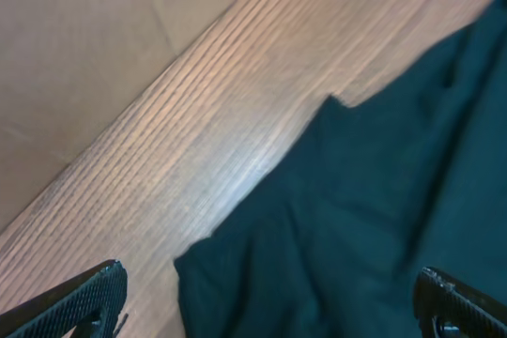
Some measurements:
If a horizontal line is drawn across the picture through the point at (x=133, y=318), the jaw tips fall above it.
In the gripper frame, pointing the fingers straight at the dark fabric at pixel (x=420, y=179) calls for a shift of 12.9 centimeters to the right and 5.3 centimeters down.
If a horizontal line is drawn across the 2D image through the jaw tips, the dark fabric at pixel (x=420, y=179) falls above it.
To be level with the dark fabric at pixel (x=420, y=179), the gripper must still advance 16.5 centimeters.
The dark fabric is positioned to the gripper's right.
